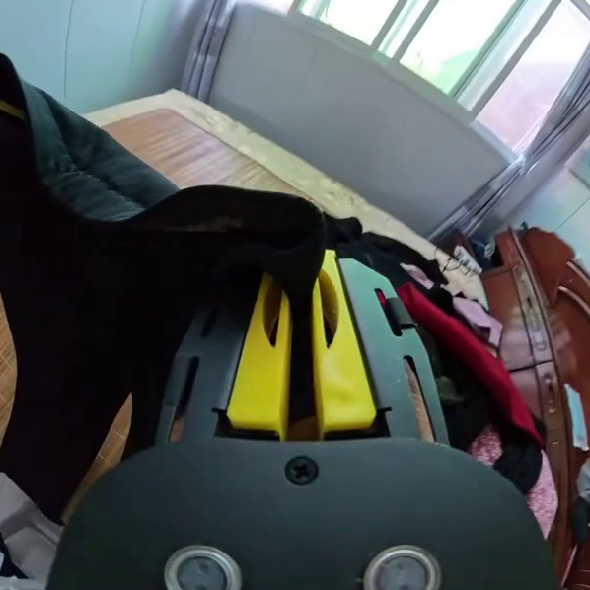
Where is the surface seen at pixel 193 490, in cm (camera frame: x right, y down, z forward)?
(-2.0, 3.9, 4.6)

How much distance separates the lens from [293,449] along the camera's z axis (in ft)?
0.173

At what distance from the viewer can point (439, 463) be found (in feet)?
0.154

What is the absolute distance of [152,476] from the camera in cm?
4.7

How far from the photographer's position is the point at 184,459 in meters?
0.050

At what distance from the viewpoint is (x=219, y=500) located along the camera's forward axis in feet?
0.146

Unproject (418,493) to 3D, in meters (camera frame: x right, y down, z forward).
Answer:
(0.023, 0.040, 0.043)

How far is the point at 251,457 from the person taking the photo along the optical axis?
0.051 meters

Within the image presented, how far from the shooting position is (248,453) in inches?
2.04

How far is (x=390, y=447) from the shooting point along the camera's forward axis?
5.1 cm

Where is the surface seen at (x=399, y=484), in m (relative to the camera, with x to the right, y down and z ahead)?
(0.020, 0.038, 0.045)

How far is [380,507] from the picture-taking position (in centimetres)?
4.3
